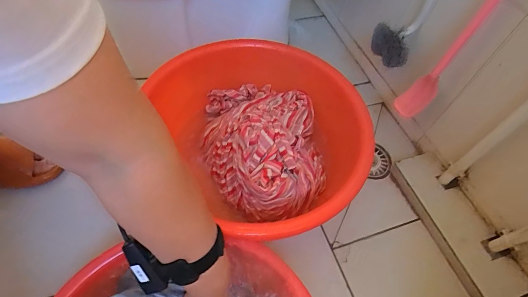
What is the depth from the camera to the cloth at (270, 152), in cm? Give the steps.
Opposite edges: (266, 84), (265, 222)
True size parallel to the image plane ~ 27.4 cm
Apparent size = sqrt((266 - 265)**2 + (222 - 84)**2) = 138 px
Focal length ~ 310 px
Distance = focal length * true size / apparent size = 310 * 27.4 / 138 = 61.6 cm
